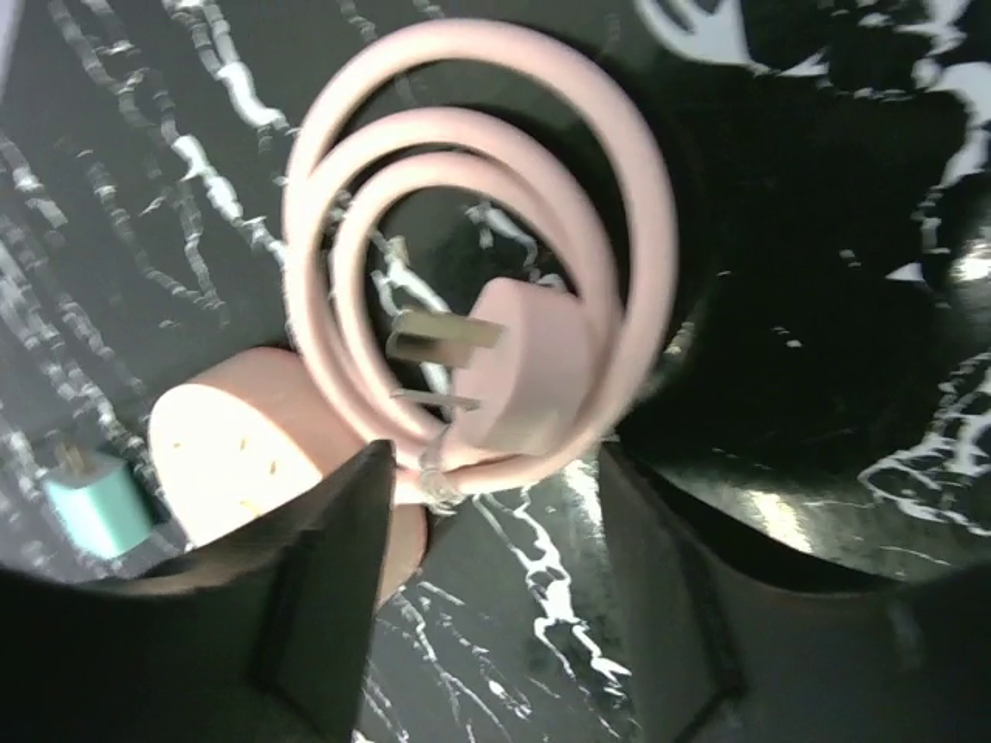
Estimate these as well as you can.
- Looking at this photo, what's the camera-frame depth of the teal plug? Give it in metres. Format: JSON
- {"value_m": 0.288}
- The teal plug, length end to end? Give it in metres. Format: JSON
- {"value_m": 0.062}
